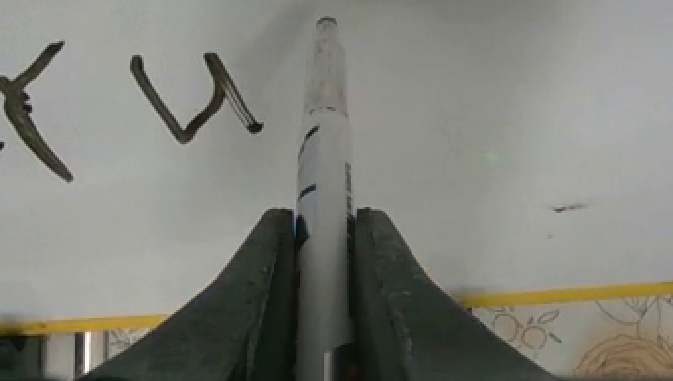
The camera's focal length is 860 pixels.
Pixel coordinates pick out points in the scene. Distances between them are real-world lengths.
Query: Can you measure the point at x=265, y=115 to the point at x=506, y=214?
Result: 7.8cm
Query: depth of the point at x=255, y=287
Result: 10.7cm
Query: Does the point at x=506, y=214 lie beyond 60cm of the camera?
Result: no
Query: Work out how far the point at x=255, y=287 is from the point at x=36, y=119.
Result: 13.2cm
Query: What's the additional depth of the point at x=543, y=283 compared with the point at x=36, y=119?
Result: 5.7cm
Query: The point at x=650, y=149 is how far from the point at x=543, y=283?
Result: 6.4cm
